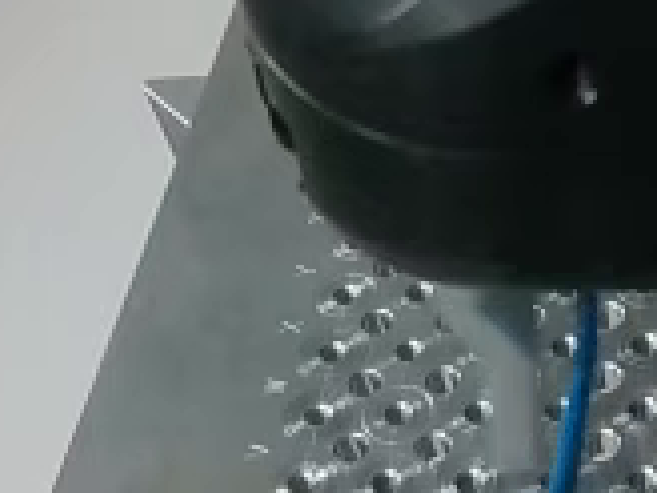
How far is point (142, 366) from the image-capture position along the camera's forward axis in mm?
331

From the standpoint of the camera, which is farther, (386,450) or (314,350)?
(314,350)

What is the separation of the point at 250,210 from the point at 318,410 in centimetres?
7.9

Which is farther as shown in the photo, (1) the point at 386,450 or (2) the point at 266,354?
(2) the point at 266,354

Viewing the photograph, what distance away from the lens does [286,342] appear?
1.063 feet

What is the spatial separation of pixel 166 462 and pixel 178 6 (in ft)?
4.802

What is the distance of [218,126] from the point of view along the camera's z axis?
0.395 meters

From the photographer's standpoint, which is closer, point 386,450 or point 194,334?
point 386,450

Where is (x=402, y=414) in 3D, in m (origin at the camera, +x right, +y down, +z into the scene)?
(0.018, 0.041, 0.298)

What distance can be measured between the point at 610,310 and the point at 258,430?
0.305 feet

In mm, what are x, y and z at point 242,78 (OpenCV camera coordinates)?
(-26, -53, 409)

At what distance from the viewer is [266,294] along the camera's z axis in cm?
33.8

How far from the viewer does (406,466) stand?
0.285 meters

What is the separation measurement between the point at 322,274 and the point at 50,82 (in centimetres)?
137.7

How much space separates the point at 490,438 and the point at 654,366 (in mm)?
44

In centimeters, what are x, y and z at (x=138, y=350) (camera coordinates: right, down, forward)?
(-5.0, 2.8, 33.5)

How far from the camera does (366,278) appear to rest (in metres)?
0.333

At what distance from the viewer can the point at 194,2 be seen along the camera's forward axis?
1.712 meters

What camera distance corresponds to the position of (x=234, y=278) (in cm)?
34.6

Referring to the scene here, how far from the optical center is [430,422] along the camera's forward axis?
0.293 metres

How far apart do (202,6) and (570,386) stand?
1487 millimetres
